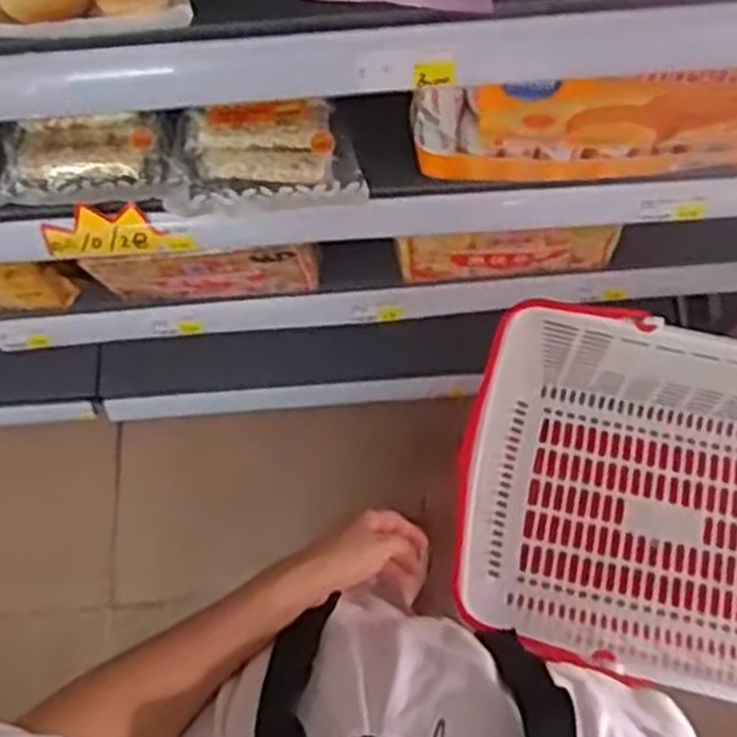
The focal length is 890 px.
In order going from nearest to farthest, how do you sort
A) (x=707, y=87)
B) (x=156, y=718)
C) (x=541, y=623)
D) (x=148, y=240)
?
(x=156, y=718) < (x=707, y=87) < (x=148, y=240) < (x=541, y=623)

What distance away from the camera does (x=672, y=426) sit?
978 mm

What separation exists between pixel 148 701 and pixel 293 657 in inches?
3.88

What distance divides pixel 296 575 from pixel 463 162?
338 mm

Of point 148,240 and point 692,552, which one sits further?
point 692,552

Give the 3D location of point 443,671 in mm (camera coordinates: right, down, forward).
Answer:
(43, 168, 540)

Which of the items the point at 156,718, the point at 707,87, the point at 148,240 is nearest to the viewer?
the point at 156,718

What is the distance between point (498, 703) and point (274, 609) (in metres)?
0.16

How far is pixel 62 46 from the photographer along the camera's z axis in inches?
20.26

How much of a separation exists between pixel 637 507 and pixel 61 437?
0.84 metres

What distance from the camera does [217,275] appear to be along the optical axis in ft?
3.00

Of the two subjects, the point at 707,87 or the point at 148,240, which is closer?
the point at 707,87

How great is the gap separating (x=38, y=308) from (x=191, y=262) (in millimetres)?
220

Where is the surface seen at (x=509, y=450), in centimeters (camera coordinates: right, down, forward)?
(15.5, 8.4, 99.2)

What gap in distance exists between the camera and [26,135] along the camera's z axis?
2.414 ft

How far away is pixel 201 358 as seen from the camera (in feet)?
4.37

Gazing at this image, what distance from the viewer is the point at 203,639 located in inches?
22.16

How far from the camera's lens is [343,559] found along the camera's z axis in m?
0.66

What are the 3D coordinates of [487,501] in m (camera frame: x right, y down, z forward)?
(0.128, 0.136, 0.978)

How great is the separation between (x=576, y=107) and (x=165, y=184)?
34.0 centimetres

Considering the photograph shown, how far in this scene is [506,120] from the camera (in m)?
0.64

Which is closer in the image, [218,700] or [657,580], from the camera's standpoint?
[218,700]

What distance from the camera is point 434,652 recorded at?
1.847 feet
